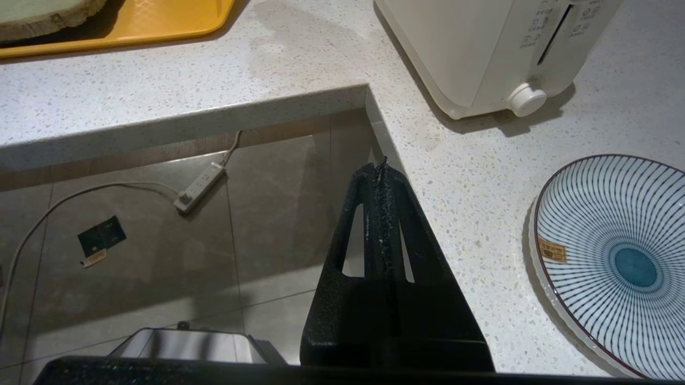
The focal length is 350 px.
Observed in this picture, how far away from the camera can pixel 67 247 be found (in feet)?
3.743

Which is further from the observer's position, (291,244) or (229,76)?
(291,244)

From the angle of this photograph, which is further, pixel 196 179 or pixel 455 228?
pixel 196 179

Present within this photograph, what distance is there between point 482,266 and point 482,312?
3.6 cm

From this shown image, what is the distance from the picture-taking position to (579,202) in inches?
11.44

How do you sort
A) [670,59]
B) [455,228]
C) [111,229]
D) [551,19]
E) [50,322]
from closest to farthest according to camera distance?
[551,19] < [455,228] < [670,59] < [50,322] < [111,229]

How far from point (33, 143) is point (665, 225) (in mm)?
560

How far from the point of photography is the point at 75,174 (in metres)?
1.267

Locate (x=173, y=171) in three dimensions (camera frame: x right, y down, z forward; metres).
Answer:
(-0.651, -0.082, 1.303)

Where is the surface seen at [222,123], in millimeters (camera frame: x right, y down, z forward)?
(-128, -73, 359)

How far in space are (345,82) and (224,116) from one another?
5.13 inches

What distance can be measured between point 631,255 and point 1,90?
0.584m

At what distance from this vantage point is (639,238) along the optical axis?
0.283 m

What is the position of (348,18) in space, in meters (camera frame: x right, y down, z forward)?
(0.004, -0.213, 0.417)

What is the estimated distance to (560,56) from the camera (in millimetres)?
272

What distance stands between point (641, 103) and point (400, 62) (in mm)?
266

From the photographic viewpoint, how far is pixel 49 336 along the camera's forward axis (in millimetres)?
1007

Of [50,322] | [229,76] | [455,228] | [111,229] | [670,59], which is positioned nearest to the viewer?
[455,228]

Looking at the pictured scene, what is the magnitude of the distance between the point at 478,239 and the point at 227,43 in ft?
1.099

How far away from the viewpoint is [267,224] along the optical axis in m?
1.211

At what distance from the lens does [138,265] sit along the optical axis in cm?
112.0

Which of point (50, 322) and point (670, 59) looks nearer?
point (670, 59)

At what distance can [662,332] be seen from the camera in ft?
0.801
